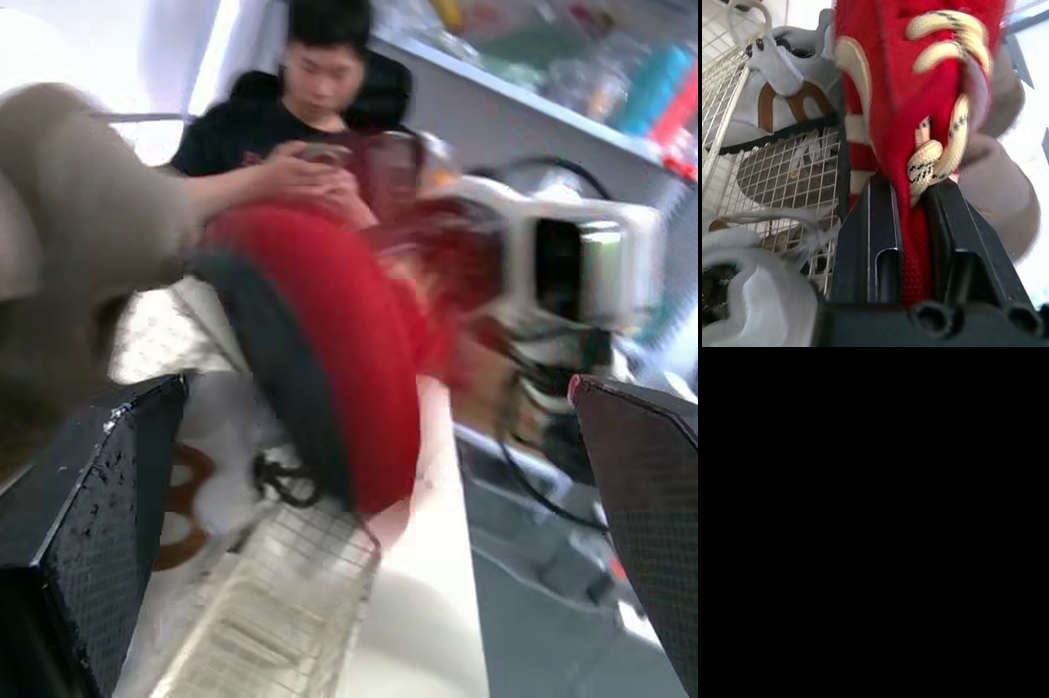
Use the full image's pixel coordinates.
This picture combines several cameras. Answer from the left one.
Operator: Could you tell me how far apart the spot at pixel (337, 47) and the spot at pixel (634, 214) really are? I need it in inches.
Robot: 35.8 inches.
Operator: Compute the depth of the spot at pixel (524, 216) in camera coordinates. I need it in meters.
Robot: 0.235 meters.
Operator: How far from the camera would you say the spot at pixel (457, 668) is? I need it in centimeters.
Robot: 40.0 centimeters.
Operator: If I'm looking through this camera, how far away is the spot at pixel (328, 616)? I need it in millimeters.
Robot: 377 millimeters.
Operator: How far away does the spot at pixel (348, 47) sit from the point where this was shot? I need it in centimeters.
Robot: 99.5 centimeters.
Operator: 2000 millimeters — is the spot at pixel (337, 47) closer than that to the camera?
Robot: Yes.
